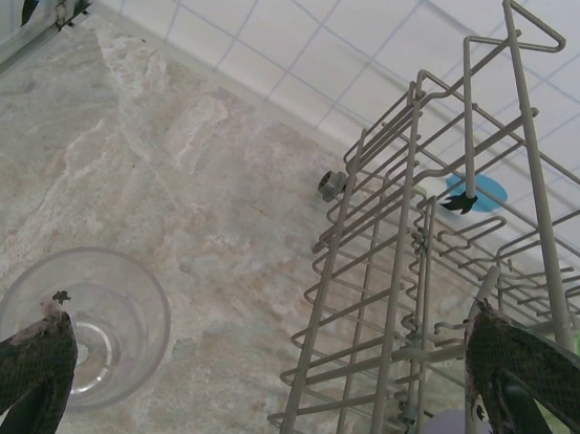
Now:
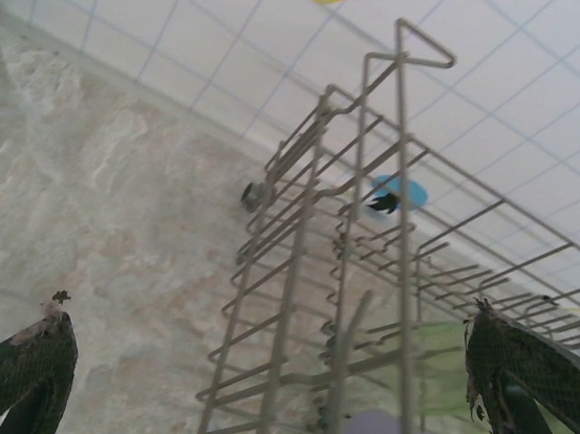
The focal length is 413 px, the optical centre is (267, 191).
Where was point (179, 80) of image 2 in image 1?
[258, 69]
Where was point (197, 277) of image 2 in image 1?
[275, 261]
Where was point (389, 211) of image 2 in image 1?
[463, 211]
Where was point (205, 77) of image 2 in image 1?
[284, 66]
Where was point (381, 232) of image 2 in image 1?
[459, 229]
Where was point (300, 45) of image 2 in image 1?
[385, 34]
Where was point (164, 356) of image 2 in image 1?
[244, 336]
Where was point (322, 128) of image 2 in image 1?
[417, 111]
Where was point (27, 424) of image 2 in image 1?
on the gripper
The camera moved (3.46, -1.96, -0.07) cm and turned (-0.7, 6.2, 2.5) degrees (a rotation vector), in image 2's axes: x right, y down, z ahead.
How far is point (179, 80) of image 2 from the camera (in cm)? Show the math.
Match in image 1: (258, 69)
Lens distortion: small
Without the rotation = (258, 69) rotated by (0.7, -6.2, -2.5) degrees = (207, 64)
Disparity in x = 207 - 179 = 28 px
Pixels from centre = 207 - 267 = -60 px
Depth = (focal length × move right - pixels from centre × move ahead) / disparity = (413 × 3.46 - (-60) × (-0.07)) / 28 = (1428.98 - 4.2) / 28 = 1424.78 / 28 = 50.9 cm
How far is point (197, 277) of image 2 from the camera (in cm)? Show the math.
Match in image 1: (275, 261)
Lens distortion: small
Without the rotation = (275, 261) rotated by (0.7, -6.2, -2.5) degrees = (233, 257)
Disparity in x = 233 - 197 = 36 px
Pixels from centre = 233 - 267 = -34 px
Depth = (focal length × move right - pixels from centre × move ahead) / disparity = (413 × 3.46 - (-34) × (-0.07)) / 36 = (1428.98 - 2.38) / 36 = 1426.6 / 36 = 39.6 cm
